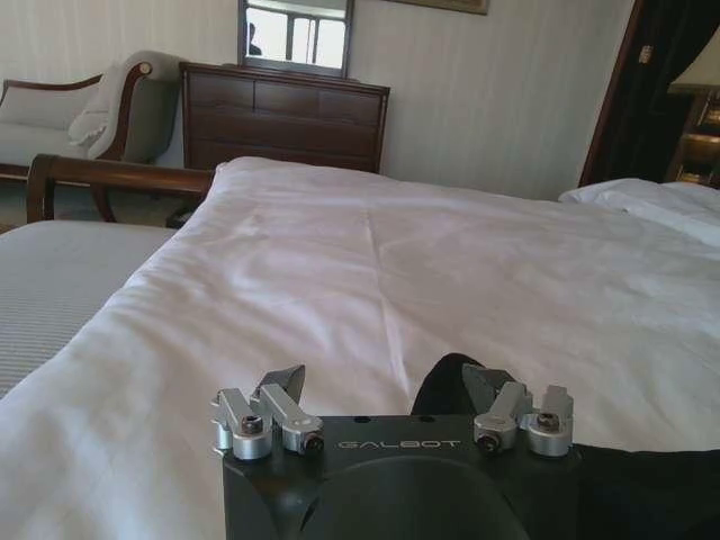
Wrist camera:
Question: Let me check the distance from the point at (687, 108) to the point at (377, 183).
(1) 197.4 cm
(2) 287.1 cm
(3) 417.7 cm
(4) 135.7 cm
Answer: (2)

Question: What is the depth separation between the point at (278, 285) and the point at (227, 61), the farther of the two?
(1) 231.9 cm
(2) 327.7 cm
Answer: (1)

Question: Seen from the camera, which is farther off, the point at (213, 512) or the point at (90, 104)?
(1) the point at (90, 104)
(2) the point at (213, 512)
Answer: (1)

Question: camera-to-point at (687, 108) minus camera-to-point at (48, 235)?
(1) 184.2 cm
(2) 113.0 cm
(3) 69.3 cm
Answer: (1)

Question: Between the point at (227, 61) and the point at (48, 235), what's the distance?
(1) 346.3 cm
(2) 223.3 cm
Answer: (2)

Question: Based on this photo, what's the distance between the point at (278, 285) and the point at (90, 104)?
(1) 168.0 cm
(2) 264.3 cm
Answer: (2)

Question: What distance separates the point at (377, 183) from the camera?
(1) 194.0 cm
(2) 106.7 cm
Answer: (2)

